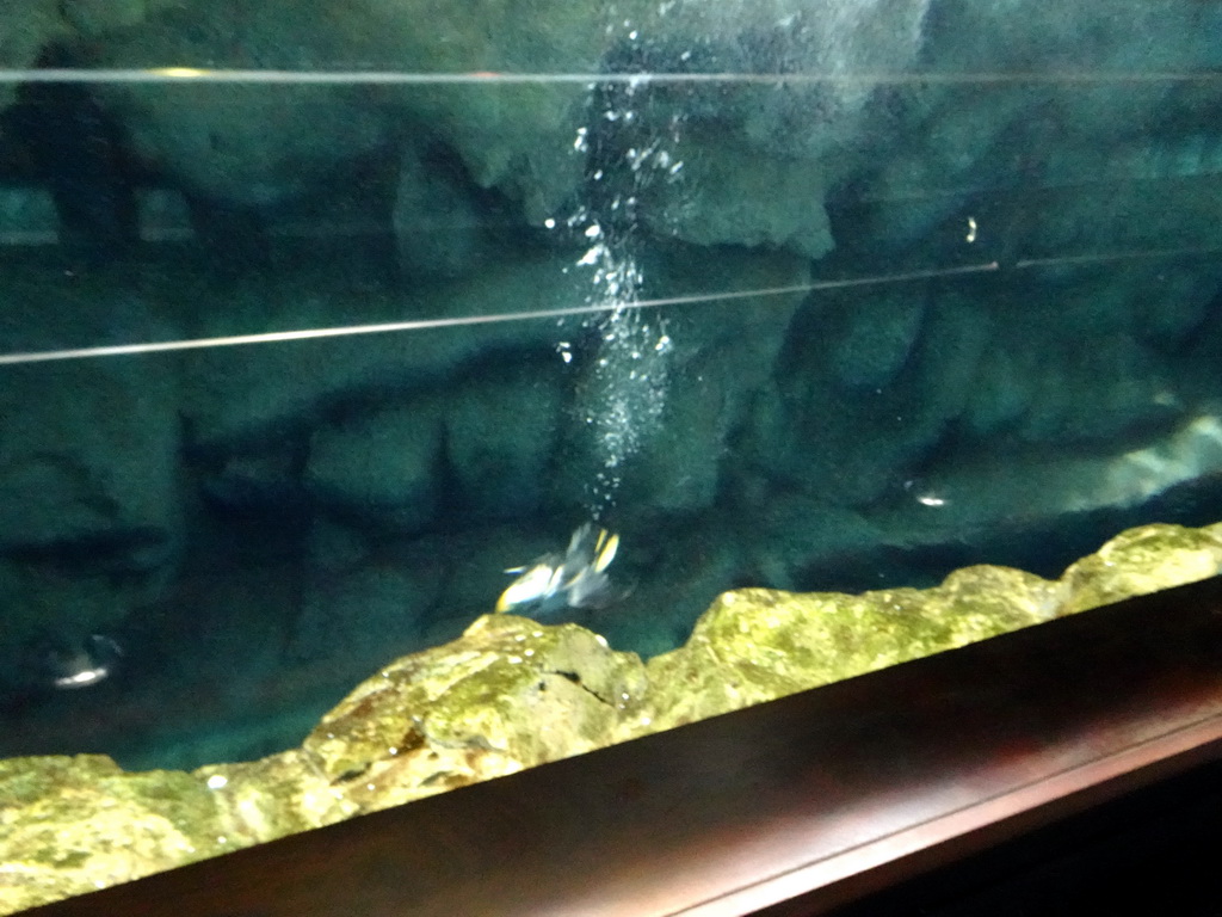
> In the actual world, the small dark fish at (84, 663) is how far from the point at (518, 284) (m)? Reply in plain English.
About 1.34m.
> In the actual world, the point at (170, 300) is how far from the point at (1131, 114) (m)? Reply in plain English.
About 2.82m.
> I'd like the distance from the camera to the small dark fish at (84, 663). (Unit: m) Reply in plain English.
Roughly 2.64m.
